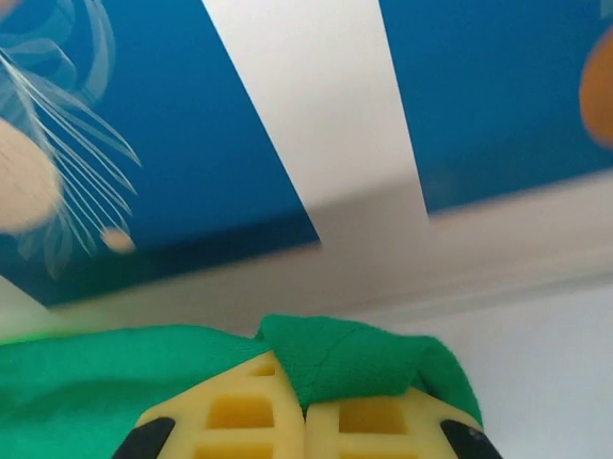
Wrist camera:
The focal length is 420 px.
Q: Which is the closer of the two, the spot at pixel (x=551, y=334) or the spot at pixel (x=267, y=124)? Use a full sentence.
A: Of the two, the spot at pixel (x=551, y=334) and the spot at pixel (x=267, y=124), the one nearest the camera is the spot at pixel (x=267, y=124).
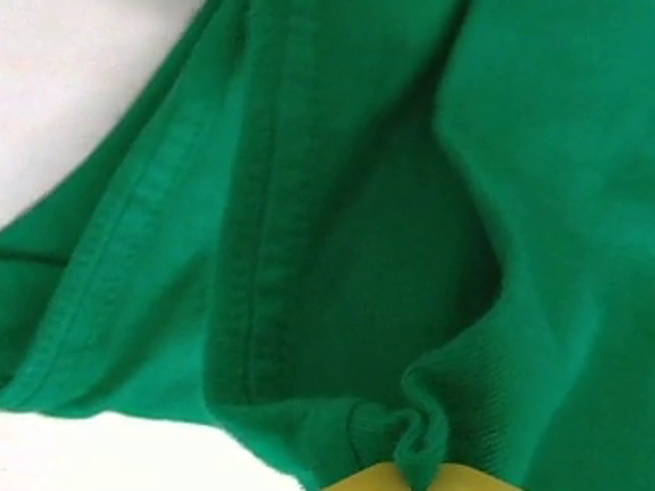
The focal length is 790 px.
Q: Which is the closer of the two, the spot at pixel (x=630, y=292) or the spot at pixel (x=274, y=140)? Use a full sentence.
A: Of the two, the spot at pixel (x=630, y=292) and the spot at pixel (x=274, y=140), the one nearest the camera is the spot at pixel (x=274, y=140).
